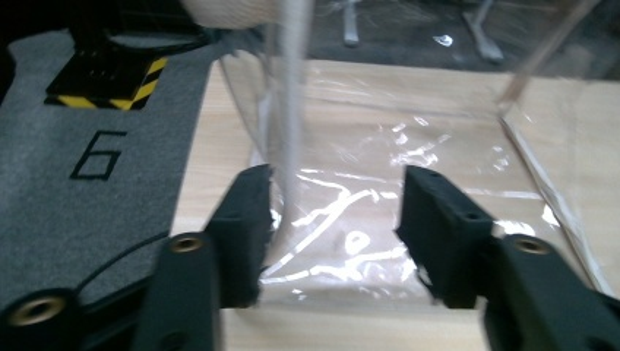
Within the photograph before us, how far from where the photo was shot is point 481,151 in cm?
29.3

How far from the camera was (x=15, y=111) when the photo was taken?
1.08 meters

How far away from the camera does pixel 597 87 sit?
0.39 meters

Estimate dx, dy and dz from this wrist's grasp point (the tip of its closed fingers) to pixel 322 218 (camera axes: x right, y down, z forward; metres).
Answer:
(-0.001, 0.024, 0.116)

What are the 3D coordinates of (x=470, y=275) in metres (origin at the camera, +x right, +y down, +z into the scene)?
(0.039, 0.024, 0.076)

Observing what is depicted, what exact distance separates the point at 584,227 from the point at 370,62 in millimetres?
256

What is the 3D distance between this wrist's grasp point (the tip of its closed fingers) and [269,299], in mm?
108

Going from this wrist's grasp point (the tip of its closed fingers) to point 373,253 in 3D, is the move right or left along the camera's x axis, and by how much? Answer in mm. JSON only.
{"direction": "right", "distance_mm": 34}

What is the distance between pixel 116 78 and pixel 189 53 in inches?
12.86

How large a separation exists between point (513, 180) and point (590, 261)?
0.08 metres

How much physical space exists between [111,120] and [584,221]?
126.3 cm

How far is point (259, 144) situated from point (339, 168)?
7.0 cm

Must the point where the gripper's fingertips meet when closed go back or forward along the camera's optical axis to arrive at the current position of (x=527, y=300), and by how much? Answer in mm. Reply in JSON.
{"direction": "back", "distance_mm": 58}

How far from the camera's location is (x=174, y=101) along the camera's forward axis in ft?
3.90

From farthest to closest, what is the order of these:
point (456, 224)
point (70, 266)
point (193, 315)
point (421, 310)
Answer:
1. point (70, 266)
2. point (421, 310)
3. point (456, 224)
4. point (193, 315)

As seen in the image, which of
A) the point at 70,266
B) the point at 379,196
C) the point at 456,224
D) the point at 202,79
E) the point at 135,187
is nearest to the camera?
the point at 456,224

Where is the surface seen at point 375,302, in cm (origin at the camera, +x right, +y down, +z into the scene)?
(4.0, 7.9, 19.7)

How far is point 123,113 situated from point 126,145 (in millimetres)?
163

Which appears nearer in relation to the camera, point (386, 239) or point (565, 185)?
point (386, 239)

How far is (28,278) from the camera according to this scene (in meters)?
0.76

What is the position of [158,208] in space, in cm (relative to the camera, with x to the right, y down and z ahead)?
(-43.5, 9.4, 90.9)

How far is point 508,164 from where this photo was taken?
0.29 m

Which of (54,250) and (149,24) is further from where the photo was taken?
(149,24)

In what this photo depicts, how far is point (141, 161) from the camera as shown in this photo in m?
1.00

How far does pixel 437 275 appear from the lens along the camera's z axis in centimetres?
8.1

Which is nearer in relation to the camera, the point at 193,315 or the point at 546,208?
the point at 193,315

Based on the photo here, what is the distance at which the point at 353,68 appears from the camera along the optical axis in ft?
1.16
